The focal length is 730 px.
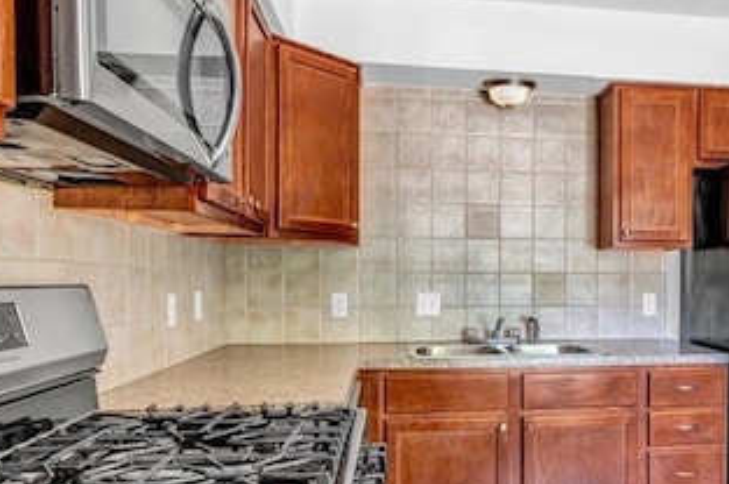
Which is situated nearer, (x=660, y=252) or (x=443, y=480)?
(x=443, y=480)

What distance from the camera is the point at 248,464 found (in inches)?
44.2

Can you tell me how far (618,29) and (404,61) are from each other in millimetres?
952

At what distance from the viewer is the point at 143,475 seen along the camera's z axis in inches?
42.0

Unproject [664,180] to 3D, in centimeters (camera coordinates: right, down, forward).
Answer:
(135, -28, 310)

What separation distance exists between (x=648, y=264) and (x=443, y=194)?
1056 mm

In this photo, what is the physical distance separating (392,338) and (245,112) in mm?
1578

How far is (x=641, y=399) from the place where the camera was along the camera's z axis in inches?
108

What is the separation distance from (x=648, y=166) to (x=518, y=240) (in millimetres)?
693

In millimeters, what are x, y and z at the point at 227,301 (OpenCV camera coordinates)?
(-580, 270, 3396)

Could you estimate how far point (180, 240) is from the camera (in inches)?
106

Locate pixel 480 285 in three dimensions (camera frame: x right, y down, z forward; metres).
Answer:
(0.56, 0.20, 3.39)

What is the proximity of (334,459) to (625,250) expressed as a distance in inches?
98.9

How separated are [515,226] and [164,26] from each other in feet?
8.07

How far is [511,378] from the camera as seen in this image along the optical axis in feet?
9.03

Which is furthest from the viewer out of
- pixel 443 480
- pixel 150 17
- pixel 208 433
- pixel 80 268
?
pixel 443 480

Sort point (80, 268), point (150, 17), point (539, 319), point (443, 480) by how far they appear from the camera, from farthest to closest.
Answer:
point (539, 319) → point (443, 480) → point (80, 268) → point (150, 17)

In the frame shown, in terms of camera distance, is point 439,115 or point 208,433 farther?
point 439,115

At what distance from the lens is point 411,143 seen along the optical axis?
343 cm

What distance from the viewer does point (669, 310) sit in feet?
11.0

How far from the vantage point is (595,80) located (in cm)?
311

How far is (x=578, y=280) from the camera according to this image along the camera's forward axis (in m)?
3.38

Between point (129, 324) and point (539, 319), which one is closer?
point (129, 324)
